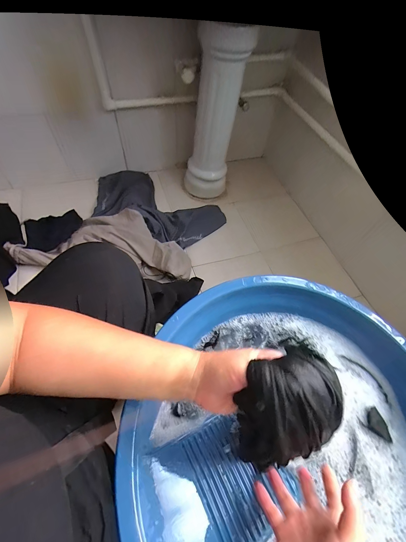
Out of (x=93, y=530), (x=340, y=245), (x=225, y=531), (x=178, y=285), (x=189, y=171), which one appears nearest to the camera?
(x=93, y=530)

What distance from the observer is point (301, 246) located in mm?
1082

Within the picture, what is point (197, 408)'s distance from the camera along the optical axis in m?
0.385

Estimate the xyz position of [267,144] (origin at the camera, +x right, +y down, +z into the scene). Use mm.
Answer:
(341, -668, 1304)

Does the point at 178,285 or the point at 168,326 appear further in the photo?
the point at 178,285

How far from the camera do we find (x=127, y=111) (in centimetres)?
99.9

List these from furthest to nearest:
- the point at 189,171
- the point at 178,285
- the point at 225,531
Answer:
the point at 189,171 → the point at 178,285 → the point at 225,531

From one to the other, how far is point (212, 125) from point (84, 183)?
681 millimetres

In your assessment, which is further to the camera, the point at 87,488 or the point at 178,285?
the point at 178,285

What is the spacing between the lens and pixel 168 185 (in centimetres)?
116.6

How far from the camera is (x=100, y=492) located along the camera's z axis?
0.269 m

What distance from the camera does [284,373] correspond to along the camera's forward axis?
238 millimetres

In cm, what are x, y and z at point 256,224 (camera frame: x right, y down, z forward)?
(24.6, -21.0, 112.8)

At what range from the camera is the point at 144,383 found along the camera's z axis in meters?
0.263

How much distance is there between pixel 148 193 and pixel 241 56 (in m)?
0.569

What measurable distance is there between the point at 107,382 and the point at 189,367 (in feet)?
0.284

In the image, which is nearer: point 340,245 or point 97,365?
point 97,365

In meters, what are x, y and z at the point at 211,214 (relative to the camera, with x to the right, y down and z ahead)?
(0.039, -0.249, 1.097)

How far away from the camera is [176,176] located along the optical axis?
1143mm

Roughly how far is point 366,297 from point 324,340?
1.815 ft

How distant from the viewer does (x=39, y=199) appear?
1.195 metres

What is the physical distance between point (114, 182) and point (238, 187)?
59.7 centimetres

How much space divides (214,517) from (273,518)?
0.247 feet
